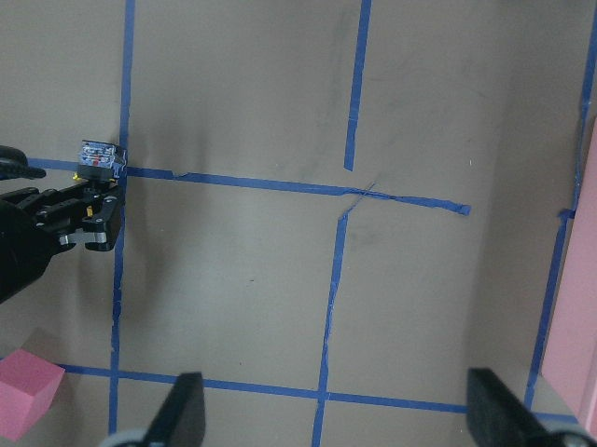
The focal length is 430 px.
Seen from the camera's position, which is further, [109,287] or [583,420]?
[109,287]

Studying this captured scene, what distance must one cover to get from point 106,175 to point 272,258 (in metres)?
0.192

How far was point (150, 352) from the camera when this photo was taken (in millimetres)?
494

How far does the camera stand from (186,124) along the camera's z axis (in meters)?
0.459

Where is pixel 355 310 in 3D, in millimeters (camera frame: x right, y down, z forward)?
(62, 95, 482)

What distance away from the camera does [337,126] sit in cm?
45.5

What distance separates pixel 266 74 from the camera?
45.0 cm

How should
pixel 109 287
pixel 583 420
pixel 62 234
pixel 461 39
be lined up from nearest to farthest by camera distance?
pixel 62 234 < pixel 583 420 < pixel 461 39 < pixel 109 287

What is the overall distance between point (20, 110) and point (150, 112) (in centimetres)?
14.1

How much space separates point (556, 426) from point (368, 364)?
0.229 metres

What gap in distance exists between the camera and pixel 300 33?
0.443 metres

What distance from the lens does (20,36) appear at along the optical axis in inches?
17.75

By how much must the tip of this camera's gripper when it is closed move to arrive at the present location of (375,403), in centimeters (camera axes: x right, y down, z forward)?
(7.4, 14.7, 33.5)

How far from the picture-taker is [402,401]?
1.624 feet

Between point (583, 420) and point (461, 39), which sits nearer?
point (583, 420)

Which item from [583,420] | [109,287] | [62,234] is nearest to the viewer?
[62,234]

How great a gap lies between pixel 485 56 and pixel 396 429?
0.421m

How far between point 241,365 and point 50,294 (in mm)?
230

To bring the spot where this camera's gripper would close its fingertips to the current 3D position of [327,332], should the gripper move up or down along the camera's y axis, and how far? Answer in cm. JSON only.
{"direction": "down", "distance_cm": 6.4}

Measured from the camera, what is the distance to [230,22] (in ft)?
1.454

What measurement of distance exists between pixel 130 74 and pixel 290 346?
0.342 meters

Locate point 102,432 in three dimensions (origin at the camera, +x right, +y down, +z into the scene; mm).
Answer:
(-234, 246, 510)

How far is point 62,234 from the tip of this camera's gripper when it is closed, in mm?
292

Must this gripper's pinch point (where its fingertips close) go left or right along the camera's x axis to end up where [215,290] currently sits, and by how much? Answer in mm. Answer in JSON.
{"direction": "left", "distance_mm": 107}

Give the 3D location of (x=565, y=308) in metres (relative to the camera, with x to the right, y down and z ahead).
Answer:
(0.280, 0.088, 0.455)

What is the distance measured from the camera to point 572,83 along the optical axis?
44.4 cm

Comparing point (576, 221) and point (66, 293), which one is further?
point (66, 293)
